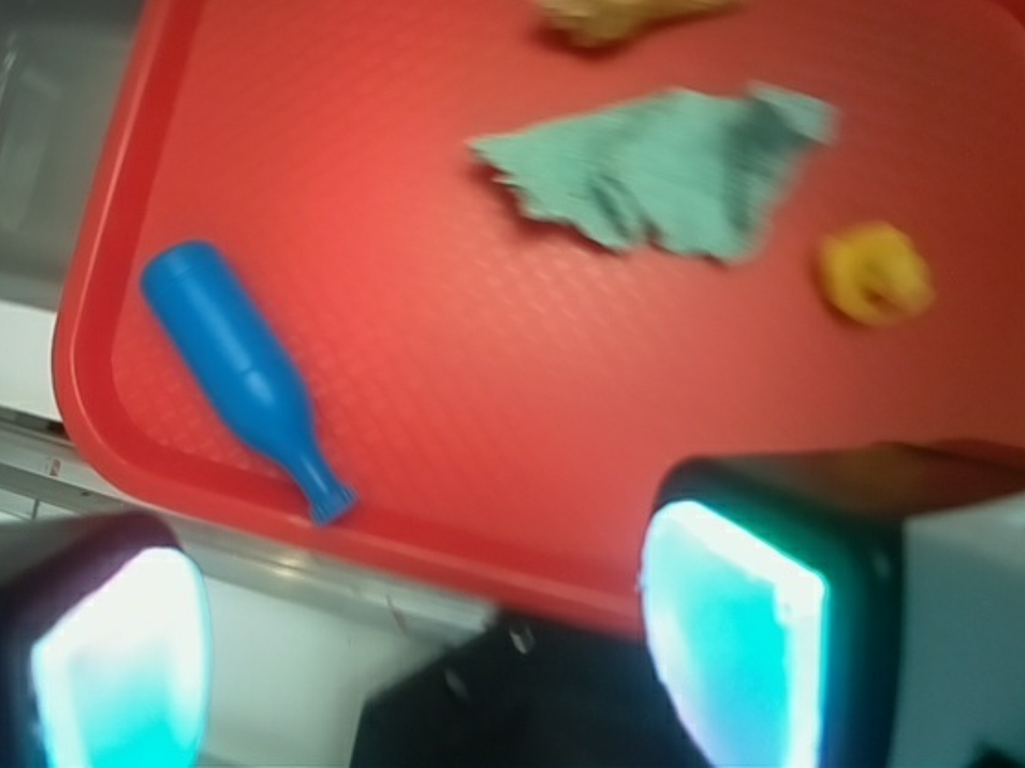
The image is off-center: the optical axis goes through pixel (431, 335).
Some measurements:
Query: in camera coordinates (x right, y down, z forward), what is the position of the blue bottle? use centimeters.
Result: -6.3, 1.3, 20.8
